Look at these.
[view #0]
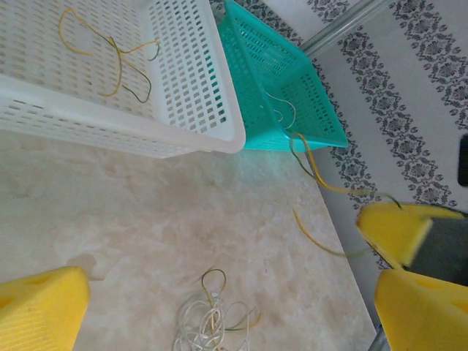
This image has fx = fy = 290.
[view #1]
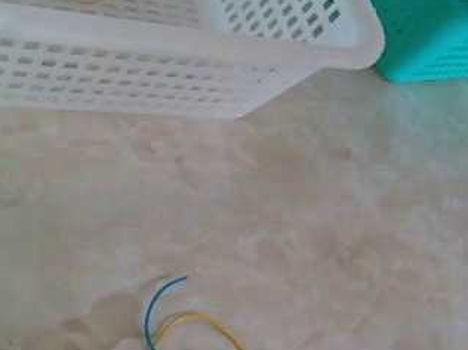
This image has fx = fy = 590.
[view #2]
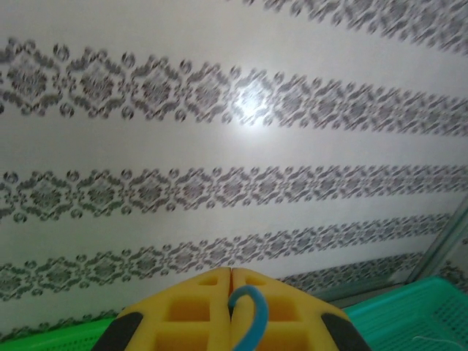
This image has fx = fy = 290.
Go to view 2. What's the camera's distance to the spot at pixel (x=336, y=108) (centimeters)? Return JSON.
{"value_cm": 41.7}

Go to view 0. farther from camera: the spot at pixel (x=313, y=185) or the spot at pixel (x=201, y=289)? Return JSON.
{"value": "spot at pixel (x=313, y=185)"}

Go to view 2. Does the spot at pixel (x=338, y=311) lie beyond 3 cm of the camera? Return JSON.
{"value": true}

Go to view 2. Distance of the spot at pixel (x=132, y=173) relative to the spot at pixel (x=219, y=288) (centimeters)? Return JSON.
{"value_cm": 30.7}

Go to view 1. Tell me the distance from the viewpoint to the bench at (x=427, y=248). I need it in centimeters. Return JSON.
{"value_cm": 40.3}

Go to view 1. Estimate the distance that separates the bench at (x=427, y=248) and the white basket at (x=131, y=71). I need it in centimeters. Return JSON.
{"value_cm": 24.2}

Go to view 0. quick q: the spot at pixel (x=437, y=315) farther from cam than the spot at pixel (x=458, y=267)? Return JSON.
{"value": false}

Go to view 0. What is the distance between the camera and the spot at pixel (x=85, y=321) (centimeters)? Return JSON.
{"value_cm": 23.1}

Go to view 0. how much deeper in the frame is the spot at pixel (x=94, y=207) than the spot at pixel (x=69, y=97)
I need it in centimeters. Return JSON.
{"value_cm": 9.2}

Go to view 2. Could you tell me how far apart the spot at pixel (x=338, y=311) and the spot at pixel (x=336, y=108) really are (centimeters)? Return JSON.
{"value_cm": 39.9}

